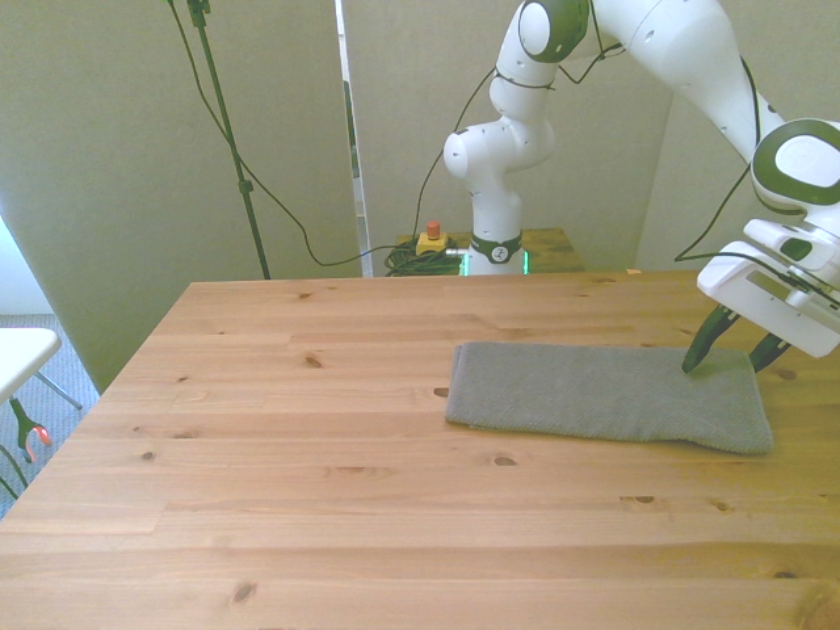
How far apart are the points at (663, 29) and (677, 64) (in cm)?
4.8
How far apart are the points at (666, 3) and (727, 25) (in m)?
0.081
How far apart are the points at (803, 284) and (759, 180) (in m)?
0.132
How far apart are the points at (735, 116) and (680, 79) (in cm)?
10.2
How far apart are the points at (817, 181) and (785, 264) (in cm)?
9.4
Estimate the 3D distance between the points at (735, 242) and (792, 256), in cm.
6.1
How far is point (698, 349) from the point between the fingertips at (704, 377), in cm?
5.6
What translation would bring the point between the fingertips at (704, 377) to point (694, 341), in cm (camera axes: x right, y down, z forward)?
-2.3, -4.9, -1.9
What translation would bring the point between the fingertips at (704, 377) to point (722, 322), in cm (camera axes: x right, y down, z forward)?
-0.5, -7.5, -5.0
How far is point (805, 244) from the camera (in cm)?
57.0
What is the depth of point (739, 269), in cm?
59.5
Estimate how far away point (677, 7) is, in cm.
63.5
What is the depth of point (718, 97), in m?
0.704
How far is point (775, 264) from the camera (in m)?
0.587
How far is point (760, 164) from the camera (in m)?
0.604
